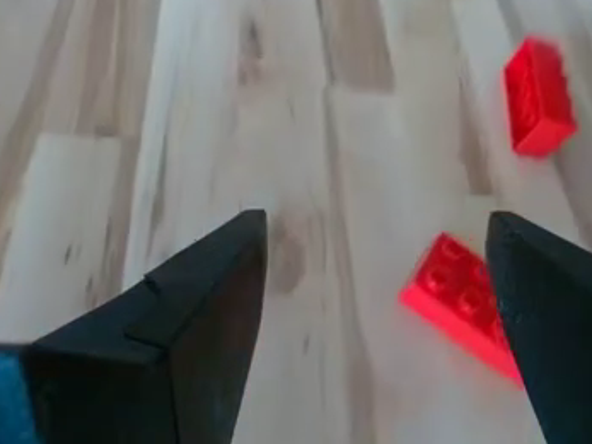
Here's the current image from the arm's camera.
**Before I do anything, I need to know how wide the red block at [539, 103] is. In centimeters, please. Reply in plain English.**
roughly 3.5 cm

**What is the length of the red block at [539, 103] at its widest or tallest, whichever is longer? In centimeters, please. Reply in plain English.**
6.7 cm end to end.

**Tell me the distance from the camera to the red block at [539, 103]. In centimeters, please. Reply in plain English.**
It's about 28.8 cm away.

